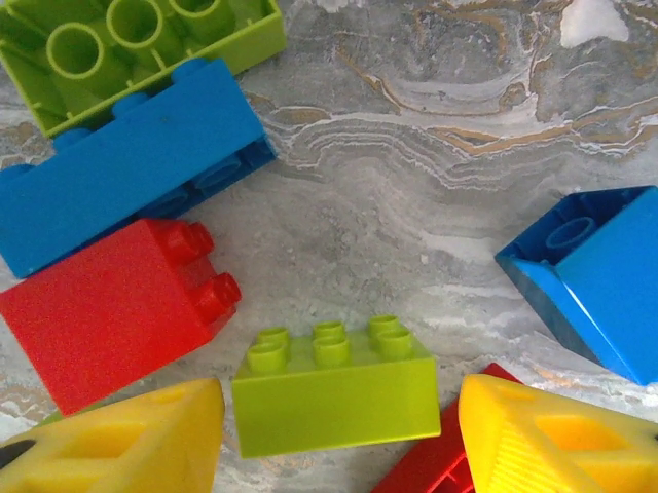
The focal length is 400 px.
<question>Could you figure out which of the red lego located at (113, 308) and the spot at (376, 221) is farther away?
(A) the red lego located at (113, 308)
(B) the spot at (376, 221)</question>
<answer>(B)</answer>
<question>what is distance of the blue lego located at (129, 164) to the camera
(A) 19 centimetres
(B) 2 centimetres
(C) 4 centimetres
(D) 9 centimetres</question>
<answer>(D)</answer>
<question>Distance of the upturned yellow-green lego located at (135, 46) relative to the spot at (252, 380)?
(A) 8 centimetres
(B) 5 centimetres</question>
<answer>(A)</answer>
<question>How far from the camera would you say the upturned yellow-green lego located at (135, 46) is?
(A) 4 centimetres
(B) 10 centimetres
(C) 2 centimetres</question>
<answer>(B)</answer>
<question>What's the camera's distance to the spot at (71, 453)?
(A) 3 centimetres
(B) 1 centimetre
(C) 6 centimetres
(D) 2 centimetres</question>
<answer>(C)</answer>
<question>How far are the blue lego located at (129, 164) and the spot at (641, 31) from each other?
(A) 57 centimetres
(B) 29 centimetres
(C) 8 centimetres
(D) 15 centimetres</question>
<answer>(D)</answer>
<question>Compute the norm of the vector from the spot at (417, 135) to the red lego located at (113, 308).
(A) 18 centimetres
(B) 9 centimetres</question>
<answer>(B)</answer>
